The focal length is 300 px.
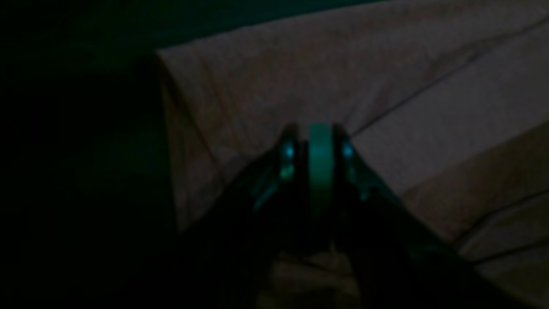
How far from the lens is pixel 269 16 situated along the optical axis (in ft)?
0.539

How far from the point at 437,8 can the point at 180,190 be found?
0.184 metres

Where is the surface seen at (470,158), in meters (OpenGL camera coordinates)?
(0.130, -0.003, -0.186)

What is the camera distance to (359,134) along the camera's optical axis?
0.173m

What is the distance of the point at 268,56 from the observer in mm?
163

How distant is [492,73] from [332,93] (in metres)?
0.112

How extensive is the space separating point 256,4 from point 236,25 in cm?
1.6

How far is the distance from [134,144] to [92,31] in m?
0.059

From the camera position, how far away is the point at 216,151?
0.545 ft

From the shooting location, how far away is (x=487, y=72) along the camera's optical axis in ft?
0.602

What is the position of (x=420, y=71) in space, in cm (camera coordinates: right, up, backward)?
(9.2, 5.2, -18.1)

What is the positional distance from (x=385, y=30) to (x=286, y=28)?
5.9 centimetres

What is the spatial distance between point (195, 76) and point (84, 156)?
2.80 inches

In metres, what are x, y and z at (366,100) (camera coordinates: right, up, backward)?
(0.055, 0.033, -0.176)

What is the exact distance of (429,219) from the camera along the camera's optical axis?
190 millimetres

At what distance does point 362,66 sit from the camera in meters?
0.173

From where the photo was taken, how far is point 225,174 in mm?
168

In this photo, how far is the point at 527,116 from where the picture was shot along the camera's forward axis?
7.42 inches
